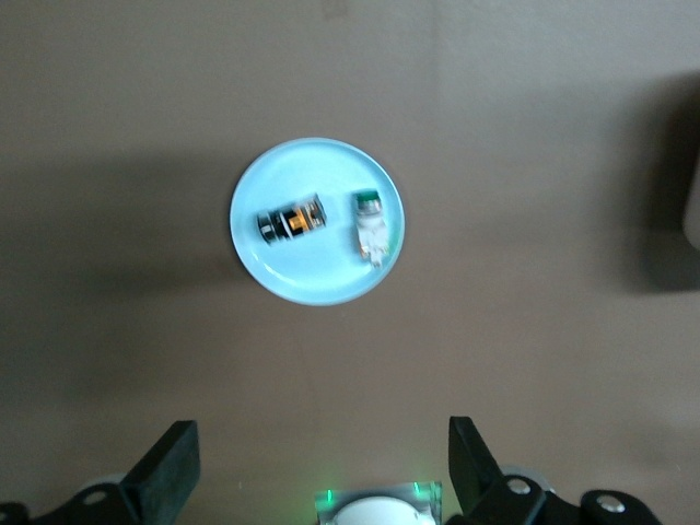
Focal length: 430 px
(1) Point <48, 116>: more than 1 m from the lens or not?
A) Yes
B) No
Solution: B)
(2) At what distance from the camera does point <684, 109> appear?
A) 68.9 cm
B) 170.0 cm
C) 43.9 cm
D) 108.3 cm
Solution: C)
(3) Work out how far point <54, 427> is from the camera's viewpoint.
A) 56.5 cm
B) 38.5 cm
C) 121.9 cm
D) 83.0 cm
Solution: A)
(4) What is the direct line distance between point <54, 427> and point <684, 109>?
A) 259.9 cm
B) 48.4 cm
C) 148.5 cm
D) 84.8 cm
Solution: D)
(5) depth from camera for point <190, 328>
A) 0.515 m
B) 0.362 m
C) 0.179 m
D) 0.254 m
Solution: A)
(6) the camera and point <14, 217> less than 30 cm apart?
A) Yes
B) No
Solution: B)
